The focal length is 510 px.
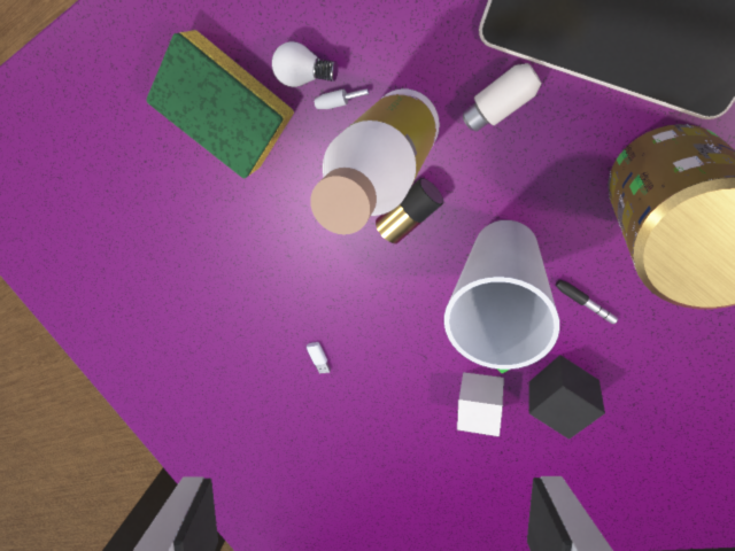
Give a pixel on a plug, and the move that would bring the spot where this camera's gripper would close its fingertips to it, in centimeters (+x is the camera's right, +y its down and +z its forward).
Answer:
[502, 96], offset (8.5, -16.5, 21.4)

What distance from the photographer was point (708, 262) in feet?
0.846

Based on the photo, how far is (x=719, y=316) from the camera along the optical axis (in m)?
0.384

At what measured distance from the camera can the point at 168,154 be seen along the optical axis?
44.0 centimetres

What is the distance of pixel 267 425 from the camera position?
58.7cm

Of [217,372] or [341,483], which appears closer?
[217,372]

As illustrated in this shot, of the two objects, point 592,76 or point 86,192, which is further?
point 86,192

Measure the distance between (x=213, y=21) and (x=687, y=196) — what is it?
1.086 ft

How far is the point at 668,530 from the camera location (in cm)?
50.6

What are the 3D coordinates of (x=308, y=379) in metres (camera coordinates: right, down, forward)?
(-0.062, 0.109, 0.532)

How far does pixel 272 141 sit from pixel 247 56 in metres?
0.063

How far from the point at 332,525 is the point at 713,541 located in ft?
1.372

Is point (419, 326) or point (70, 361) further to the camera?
point (70, 361)

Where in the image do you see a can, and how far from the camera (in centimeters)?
[679,214], 25.0 centimeters

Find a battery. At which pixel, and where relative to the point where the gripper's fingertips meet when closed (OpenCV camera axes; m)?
(410, 211), offset (0.031, -0.099, 0.267)

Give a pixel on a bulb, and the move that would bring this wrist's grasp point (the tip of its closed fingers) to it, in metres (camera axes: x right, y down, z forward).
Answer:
[301,66], offset (-0.046, -0.194, 0.235)

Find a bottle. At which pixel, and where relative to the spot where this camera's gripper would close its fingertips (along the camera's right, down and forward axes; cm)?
(374, 161), offset (0.3, -10.9, 14.6)

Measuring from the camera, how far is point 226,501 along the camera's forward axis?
69.0 cm

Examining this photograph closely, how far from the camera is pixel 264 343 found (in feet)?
1.716

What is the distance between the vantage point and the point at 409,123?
302mm

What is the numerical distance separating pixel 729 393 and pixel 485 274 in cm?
26.6

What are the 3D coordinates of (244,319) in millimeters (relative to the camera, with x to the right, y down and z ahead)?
(-125, 45, 514)

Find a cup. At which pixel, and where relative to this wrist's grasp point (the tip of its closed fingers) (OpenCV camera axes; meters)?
[501,308], offset (0.097, -0.027, 0.263)
